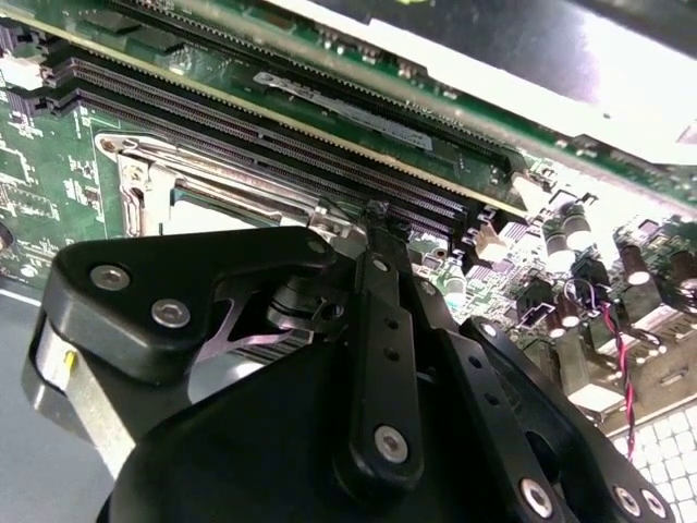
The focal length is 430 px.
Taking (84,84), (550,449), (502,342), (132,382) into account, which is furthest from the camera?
(84,84)

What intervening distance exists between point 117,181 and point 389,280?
11.7 centimetres

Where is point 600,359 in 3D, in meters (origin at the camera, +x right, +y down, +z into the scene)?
(0.095, 0.037, 0.160)

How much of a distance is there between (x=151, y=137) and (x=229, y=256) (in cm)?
8.0

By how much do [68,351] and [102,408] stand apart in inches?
0.50

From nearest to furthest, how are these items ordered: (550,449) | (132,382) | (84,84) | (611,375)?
(132,382) < (550,449) < (84,84) < (611,375)

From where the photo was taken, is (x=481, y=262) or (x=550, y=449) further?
(x=481, y=262)

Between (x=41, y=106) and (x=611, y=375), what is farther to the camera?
(x=611, y=375)

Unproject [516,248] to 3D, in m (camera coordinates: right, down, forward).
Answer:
(0.061, -0.004, 0.154)

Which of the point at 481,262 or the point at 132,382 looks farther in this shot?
the point at 481,262

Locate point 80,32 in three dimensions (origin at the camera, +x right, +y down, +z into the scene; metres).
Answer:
(-0.058, -0.049, 0.092)

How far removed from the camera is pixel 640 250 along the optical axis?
144 mm

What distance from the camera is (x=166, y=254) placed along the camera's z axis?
0.275 feet

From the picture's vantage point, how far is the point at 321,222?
0.157 metres

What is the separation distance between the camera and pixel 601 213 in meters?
0.138

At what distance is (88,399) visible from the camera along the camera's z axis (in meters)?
0.069

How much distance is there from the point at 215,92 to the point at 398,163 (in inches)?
1.72

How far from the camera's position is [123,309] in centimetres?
6.8

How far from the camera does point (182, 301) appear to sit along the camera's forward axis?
0.075 metres

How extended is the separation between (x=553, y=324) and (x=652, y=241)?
4.4cm

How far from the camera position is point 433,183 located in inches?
5.61

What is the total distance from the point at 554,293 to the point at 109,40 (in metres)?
0.160

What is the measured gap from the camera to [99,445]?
6.9 cm
